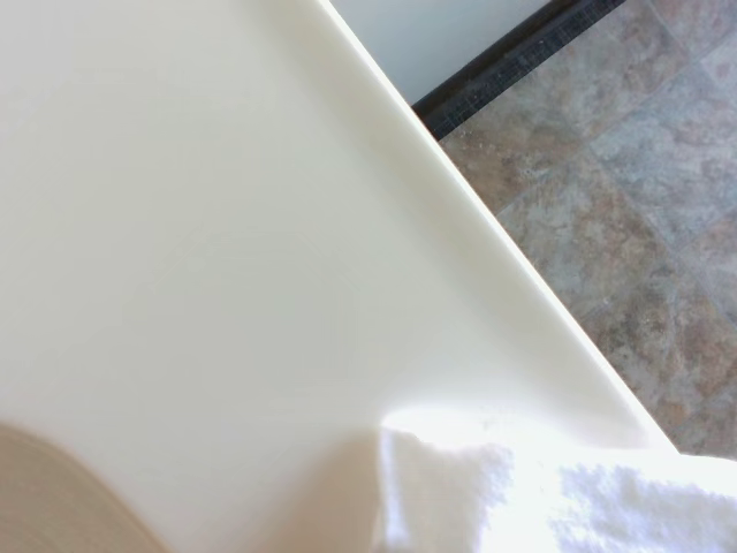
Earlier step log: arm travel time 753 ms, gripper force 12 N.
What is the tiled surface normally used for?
Walking on
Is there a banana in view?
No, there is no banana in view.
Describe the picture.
A smooth off-white surface with a straight edge fills most of the view, with a brightly lit white item at the bottom and a mottled brown and grey tiled floor at the upper right.
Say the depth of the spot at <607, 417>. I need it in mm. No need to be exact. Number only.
158
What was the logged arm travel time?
The logged arm travel time was 753 ms.
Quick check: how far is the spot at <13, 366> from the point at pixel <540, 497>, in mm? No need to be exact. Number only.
117
